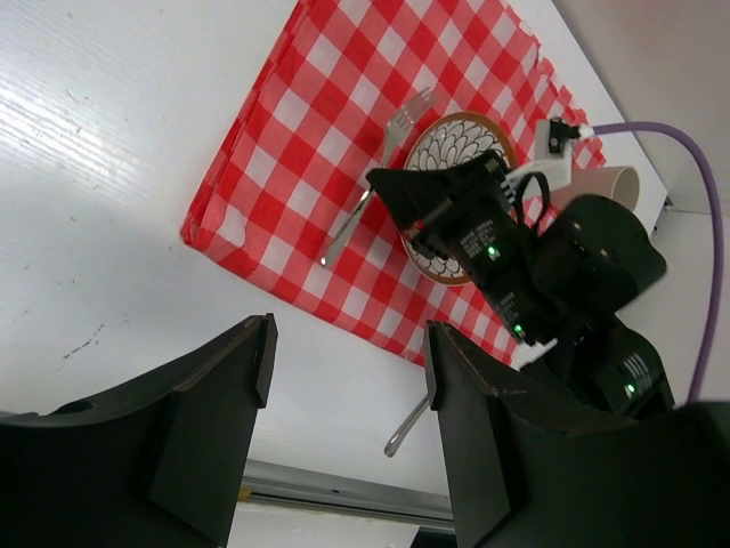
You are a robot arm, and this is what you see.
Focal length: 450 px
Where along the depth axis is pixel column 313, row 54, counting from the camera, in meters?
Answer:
around 0.429 meters
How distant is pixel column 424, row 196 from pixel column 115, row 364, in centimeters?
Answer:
around 30.7 centimeters
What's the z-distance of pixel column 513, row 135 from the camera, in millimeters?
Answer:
around 606 millimeters
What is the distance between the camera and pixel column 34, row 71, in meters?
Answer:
around 0.321 meters
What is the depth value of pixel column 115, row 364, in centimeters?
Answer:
around 39.1 centimeters
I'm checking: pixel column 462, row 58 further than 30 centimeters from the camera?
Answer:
yes
